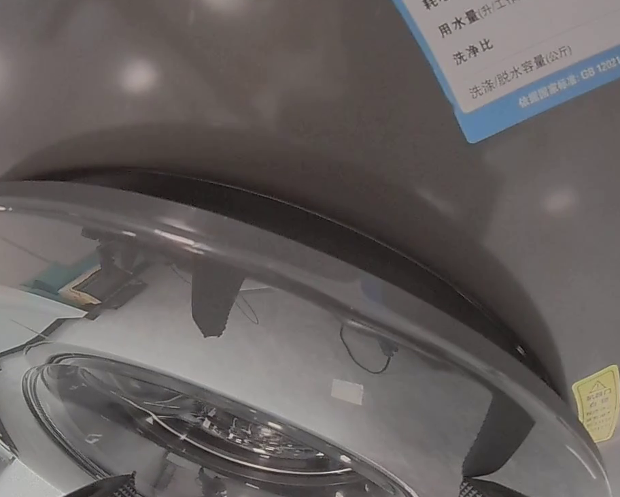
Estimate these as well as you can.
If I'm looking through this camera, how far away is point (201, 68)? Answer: Roughly 81mm.
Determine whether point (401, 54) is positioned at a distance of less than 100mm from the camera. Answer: yes
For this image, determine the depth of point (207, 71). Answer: About 81mm from the camera.
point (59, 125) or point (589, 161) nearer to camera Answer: Point (589, 161) is nearer.
